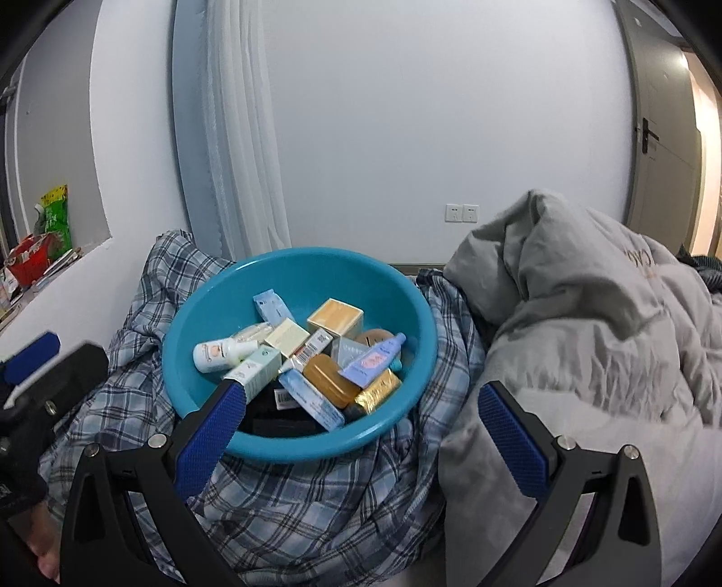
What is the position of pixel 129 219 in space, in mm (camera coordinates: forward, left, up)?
(510, 596, 213)

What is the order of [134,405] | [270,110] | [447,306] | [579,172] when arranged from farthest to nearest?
[579,172], [270,110], [447,306], [134,405]

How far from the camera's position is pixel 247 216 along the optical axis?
775 mm

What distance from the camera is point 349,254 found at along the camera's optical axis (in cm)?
44.5

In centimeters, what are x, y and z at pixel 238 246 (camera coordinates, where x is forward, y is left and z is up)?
(81.6, 38.8, 17.7)

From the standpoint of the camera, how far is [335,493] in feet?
0.763

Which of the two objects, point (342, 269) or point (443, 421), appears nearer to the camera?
point (443, 421)

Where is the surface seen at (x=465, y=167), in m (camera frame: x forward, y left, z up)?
(1.132, -0.499, 0.633)

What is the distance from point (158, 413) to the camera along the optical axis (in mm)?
252

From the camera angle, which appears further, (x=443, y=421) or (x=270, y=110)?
(x=270, y=110)

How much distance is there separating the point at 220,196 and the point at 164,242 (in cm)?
31.6

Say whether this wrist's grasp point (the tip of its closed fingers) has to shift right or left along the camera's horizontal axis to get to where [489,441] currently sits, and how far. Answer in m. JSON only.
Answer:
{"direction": "right", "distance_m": 0.086}

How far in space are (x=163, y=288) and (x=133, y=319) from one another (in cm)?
9.7

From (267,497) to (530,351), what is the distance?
0.992 ft

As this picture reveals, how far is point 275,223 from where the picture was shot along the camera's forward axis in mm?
1012

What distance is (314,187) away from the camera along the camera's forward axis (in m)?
1.254

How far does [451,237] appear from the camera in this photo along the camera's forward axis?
1.348m

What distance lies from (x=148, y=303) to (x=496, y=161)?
1420mm

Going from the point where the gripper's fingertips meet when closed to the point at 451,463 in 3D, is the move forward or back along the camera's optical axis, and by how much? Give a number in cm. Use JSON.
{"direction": "forward", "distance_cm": 5.3}

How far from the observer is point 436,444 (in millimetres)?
224

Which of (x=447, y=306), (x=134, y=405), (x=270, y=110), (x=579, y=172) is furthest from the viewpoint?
(x=579, y=172)

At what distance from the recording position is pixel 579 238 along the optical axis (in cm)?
21.3

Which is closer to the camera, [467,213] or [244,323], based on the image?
[244,323]

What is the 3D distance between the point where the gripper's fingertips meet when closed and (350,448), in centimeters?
12.0

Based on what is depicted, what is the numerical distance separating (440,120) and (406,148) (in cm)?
21.4

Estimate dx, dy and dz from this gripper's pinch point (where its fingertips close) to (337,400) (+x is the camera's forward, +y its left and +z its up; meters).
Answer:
(0.126, 0.023, -0.058)

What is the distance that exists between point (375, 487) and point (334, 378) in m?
0.118
